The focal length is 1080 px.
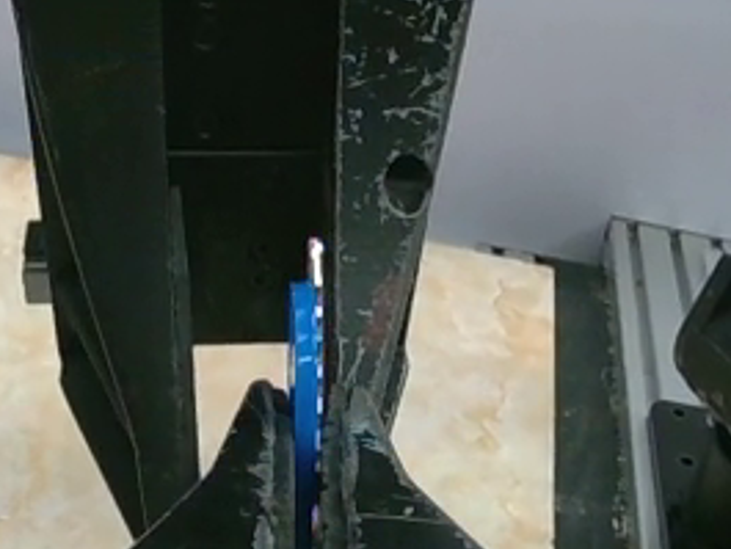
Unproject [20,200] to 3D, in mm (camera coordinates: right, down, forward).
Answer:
(-227, -49, 697)

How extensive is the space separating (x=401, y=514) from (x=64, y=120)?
8.4 centimetres

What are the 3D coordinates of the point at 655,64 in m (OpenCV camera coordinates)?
(0.191, -0.139, 0.726)

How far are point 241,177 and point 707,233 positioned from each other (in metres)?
0.660

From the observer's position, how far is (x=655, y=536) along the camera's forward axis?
1.711 ft

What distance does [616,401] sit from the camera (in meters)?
0.631

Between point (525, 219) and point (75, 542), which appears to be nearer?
point (75, 542)

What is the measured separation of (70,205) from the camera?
0.521ft

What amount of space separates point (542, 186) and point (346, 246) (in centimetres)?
63.1

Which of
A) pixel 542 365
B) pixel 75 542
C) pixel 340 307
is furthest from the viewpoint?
pixel 542 365

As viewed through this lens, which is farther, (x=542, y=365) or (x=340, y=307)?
(x=542, y=365)

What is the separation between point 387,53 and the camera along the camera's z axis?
0.528 ft

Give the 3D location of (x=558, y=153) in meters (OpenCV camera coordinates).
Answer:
(0.135, -0.086, 0.768)

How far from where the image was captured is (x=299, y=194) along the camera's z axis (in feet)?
0.608

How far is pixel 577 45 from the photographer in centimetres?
72.6

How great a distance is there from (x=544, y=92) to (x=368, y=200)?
601 mm

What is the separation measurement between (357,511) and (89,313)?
80mm

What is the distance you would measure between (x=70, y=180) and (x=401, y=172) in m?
0.051

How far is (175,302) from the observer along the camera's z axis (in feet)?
0.540

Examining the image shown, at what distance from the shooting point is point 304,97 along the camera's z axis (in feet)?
0.569

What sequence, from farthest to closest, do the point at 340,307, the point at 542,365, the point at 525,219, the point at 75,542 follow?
the point at 525,219 > the point at 542,365 > the point at 75,542 > the point at 340,307

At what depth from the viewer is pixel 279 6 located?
0.165m
